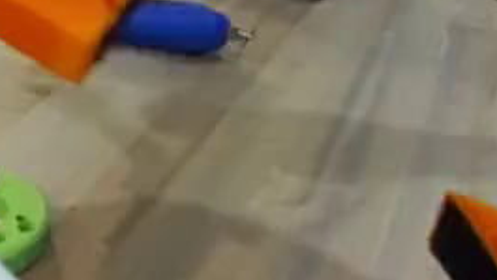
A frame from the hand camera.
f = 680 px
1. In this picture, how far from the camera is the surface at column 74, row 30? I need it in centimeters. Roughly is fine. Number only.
19
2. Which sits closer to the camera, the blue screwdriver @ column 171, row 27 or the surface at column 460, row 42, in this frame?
blue screwdriver @ column 171, row 27
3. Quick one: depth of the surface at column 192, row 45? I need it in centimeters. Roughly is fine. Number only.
63
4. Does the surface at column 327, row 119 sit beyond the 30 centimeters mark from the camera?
yep
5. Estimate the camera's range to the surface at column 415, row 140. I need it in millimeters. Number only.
579
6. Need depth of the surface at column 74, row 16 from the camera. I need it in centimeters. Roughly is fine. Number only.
19
